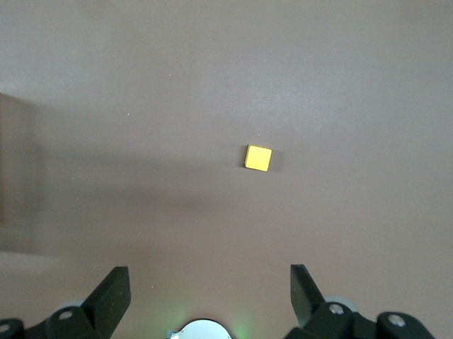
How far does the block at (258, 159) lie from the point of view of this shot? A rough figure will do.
62 centimeters
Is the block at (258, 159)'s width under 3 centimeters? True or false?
False
